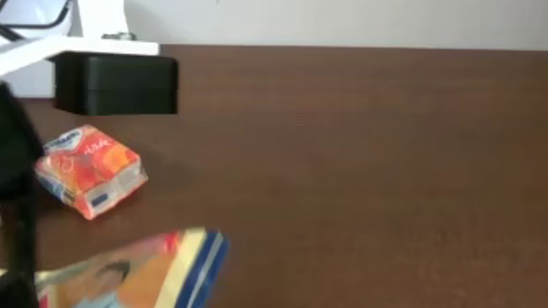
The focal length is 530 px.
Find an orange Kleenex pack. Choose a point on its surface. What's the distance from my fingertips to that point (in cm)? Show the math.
Where the fingertips would meet: pixel (290, 301), depth ≈ 9.5 cm
Orange Kleenex pack: pixel (88, 168), depth ≈ 37.0 cm
Ahead = object depth - fingertip depth = 37.0 - 9.5 = 27.5 cm
Right of the fingertips ≈ -14.2 cm
Down from the fingertips ≈ 0.8 cm
Total distance = sqrt(ahead^2 + right^2 + down^2) = sqrt(27.5^2 + (-14.2)^2 + 0.8^2) = 31.0 cm
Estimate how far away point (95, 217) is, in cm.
36.6
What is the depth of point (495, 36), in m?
0.632
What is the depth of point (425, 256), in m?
0.338
